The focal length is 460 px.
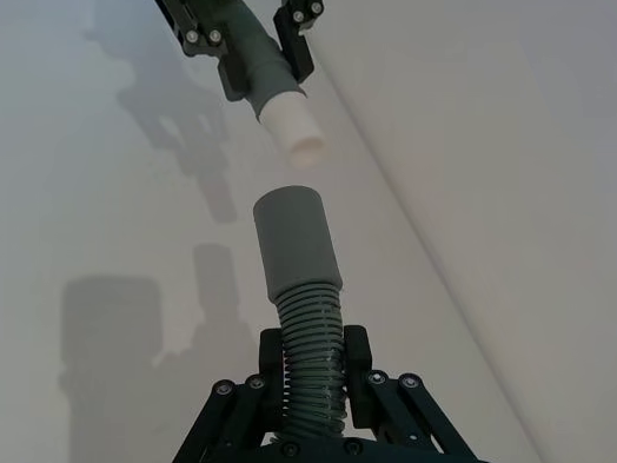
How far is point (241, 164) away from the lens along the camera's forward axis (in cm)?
40.1

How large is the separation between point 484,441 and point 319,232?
35.1 cm

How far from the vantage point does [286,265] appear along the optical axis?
0.505 feet

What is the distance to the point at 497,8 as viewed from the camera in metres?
0.441

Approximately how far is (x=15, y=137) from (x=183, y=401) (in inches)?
8.14

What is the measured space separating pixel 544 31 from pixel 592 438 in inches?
15.12

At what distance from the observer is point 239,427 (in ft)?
0.422

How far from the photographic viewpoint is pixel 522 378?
0.485 meters

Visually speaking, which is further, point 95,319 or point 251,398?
point 95,319

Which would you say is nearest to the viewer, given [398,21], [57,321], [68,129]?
[57,321]

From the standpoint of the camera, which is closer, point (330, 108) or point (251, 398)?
point (251, 398)

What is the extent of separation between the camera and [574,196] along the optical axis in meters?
0.422

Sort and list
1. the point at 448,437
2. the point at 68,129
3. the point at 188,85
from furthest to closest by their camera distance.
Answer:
the point at 188,85
the point at 68,129
the point at 448,437

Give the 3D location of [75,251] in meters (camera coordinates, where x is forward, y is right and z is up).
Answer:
(0.290, -0.149, -0.013)

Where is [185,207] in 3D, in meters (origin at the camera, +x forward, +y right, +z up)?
(0.351, -0.094, 0.018)

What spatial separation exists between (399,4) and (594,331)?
0.386 metres

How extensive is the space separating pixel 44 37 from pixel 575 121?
444mm

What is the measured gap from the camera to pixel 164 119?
1.238 ft

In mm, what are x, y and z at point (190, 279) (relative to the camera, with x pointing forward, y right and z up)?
(325, -84, -34)

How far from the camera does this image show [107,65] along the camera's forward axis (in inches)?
14.61

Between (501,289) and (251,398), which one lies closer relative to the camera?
(251,398)

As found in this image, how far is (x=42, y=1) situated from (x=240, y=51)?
0.876 ft

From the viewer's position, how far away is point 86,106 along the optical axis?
1.128 ft
